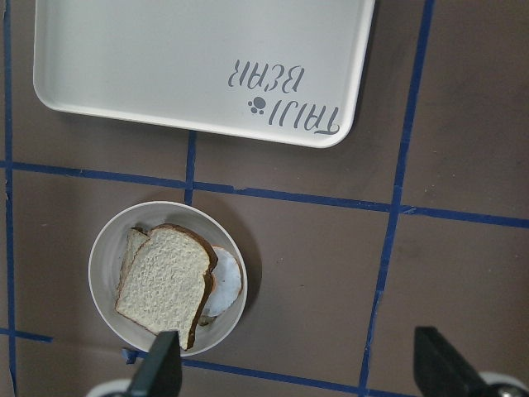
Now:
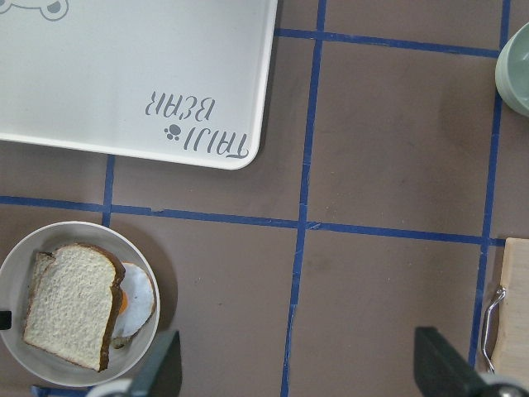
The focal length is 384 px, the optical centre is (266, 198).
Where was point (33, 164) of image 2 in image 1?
[116, 138]
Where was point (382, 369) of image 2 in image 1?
[472, 361]
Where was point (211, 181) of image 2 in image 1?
[297, 159]
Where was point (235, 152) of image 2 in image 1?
[325, 128]
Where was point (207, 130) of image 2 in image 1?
[295, 103]
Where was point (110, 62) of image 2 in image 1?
[190, 27]
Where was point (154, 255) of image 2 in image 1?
[237, 234]
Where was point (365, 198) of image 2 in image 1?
[471, 181]
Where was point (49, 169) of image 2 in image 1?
[131, 144]
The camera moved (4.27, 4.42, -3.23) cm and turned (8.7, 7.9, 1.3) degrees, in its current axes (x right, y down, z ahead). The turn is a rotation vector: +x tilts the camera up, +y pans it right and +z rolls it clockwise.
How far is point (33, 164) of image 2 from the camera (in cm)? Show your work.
In image 1: (116, 138)
Lens distortion: small
Without the rotation = (116, 138) rotated by (-8.7, -7.9, -1.3) degrees = (53, 199)
Disparity in y = 199 − 164 = 35 px
Pixels from centre = 199 − 198 = 1 px
Depth = (focal length × move down − pixels from centre × move ahead) ÷ disparity = (384 × 4.42 − 1 × (-3.23)) ÷ 35 = (1697.28 − (-3.23)) ÷ 35 = 1700.51 ÷ 35 = 48.6 cm
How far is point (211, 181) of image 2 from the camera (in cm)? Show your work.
In image 1: (297, 159)
Lens distortion: small
Without the rotation = (297, 159) rotated by (-8.7, -7.9, -1.3) degrees = (244, 217)
Disparity in y = 217 − 181 = 36 px
Pixels from centre = 217 − 198 = 19 px
Depth = (focal length × move down − pixels from centre × move ahead) ÷ disparity = (384 × 4.42 − 19 × (-3.23)) ÷ 36 = (1697.28 − (-61.37)) ÷ 36 = 1758.65 ÷ 36 = 48.9 cm
